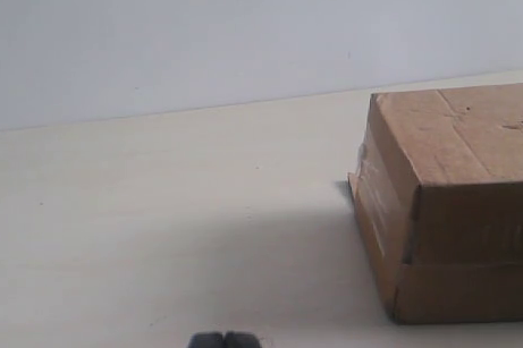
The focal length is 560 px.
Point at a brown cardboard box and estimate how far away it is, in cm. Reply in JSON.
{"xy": [469, 183], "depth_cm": 29.8}
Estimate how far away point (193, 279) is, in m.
0.420
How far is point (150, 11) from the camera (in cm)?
61.1
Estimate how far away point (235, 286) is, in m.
0.410
